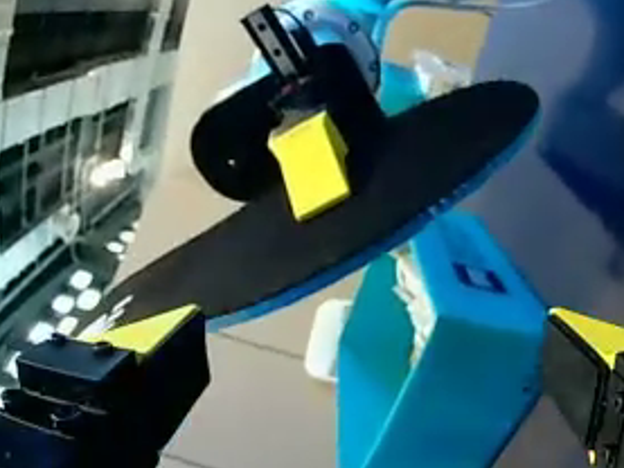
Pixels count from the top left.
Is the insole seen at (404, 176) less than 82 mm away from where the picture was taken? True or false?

False

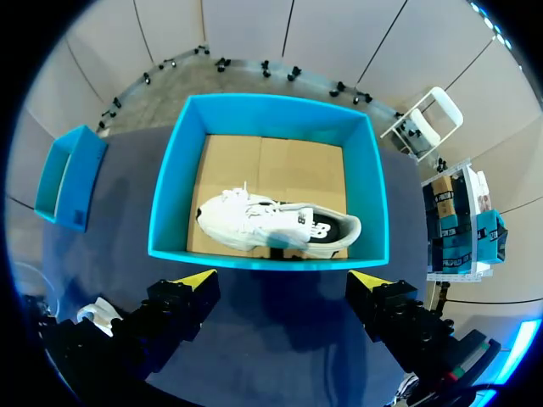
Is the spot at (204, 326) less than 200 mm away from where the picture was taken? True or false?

False

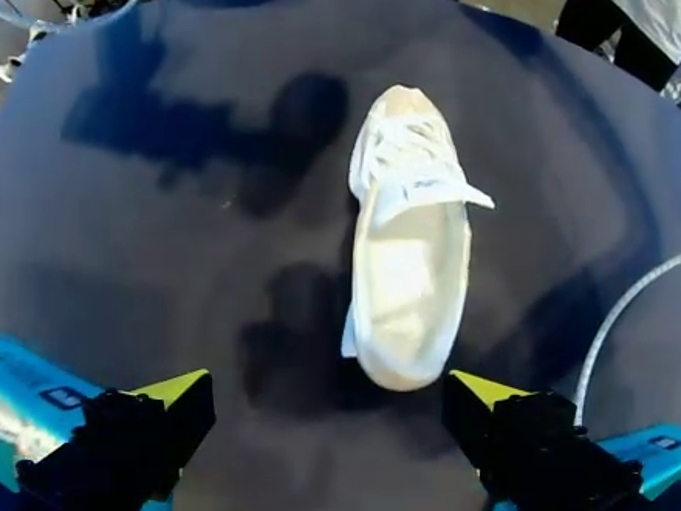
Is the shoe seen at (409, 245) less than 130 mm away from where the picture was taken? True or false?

False

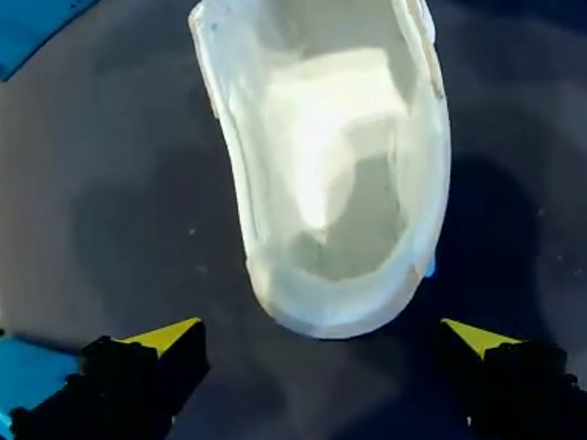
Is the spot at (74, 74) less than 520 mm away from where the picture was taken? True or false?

True

